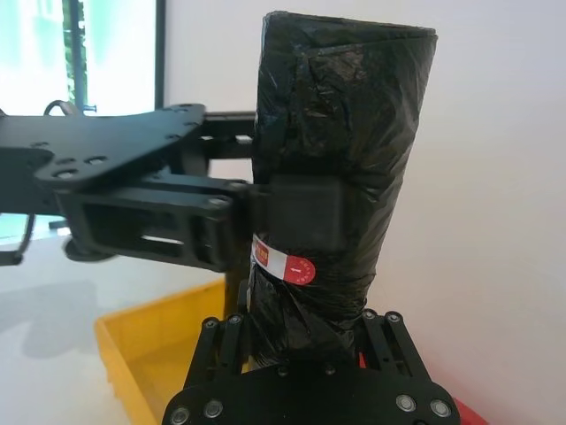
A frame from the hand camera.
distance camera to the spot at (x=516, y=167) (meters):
0.291
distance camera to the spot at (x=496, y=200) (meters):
0.310
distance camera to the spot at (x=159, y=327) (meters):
0.422
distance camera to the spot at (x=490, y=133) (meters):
0.303
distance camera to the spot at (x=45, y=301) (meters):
0.492
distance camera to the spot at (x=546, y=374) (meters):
0.306
